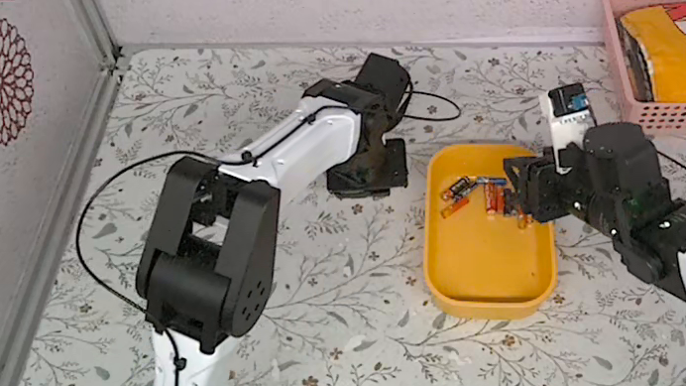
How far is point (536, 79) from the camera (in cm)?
120.6
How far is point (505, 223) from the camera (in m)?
1.026
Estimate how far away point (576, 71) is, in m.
1.216
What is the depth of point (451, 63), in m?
1.234
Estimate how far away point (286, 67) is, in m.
1.227
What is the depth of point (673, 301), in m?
0.957
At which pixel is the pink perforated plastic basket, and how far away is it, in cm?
(685, 62), 109.1 cm
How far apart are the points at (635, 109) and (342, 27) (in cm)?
50.7
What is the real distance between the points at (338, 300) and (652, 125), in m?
0.527
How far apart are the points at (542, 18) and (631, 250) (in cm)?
65.4
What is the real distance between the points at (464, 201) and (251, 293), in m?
0.501
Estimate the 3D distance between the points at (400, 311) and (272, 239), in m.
0.394
